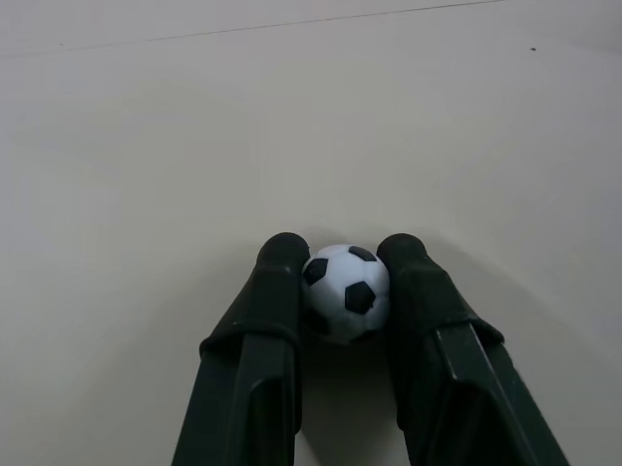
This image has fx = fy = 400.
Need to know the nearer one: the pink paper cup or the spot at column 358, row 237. not in view
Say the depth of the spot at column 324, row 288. about 8 centimetres
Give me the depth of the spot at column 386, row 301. about 8 centimetres
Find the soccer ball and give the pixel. column 346, row 292
